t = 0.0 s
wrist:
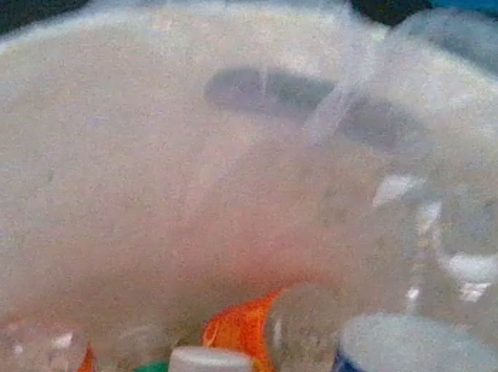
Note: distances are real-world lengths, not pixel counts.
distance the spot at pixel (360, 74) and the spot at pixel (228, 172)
83 mm
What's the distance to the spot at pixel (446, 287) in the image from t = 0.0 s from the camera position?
180 mm
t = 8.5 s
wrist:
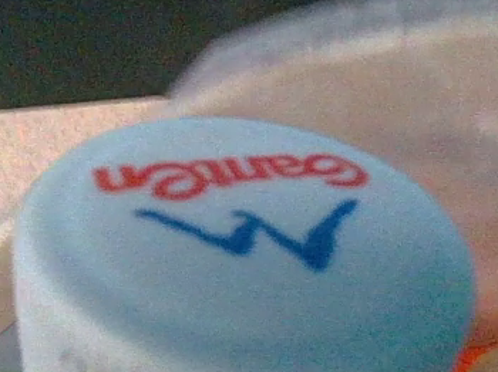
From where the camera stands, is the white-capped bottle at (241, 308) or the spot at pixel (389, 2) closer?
the white-capped bottle at (241, 308)
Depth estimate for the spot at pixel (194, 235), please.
60 mm
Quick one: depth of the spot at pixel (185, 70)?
472 mm
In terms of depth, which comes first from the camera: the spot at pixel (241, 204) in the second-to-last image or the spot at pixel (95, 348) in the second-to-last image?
the spot at pixel (241, 204) in the second-to-last image
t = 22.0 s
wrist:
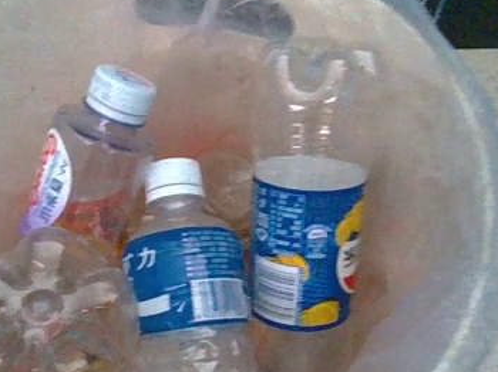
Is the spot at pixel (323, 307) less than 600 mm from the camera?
yes
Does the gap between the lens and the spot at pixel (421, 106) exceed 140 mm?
yes
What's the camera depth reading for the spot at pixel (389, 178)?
286 mm
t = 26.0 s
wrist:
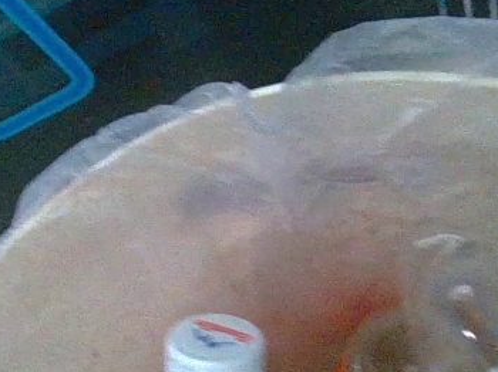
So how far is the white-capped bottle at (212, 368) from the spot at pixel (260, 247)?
65 mm
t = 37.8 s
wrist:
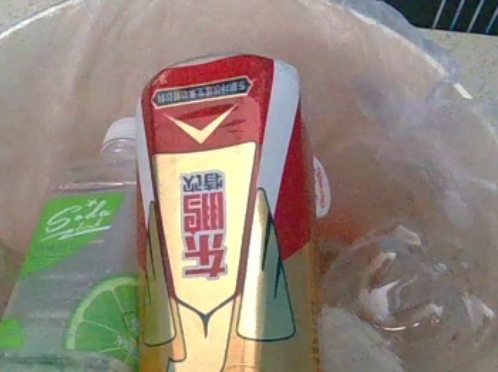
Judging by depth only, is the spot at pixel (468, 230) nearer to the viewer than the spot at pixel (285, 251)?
no
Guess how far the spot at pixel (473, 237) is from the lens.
229 mm
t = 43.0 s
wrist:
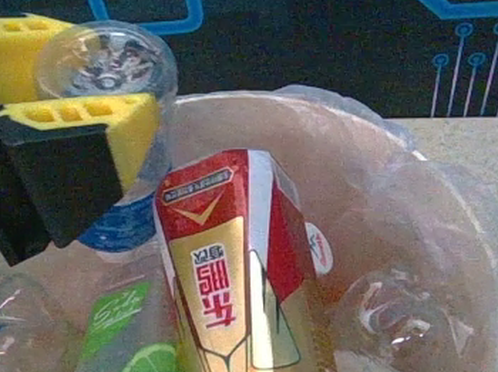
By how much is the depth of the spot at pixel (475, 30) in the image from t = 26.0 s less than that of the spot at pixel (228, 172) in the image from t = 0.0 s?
122 mm
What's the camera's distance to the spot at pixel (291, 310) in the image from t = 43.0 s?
226 mm
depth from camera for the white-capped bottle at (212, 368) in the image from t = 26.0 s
169 mm
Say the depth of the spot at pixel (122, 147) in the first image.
230 mm
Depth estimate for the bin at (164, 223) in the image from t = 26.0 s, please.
199 mm
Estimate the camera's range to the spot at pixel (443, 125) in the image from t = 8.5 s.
135 mm
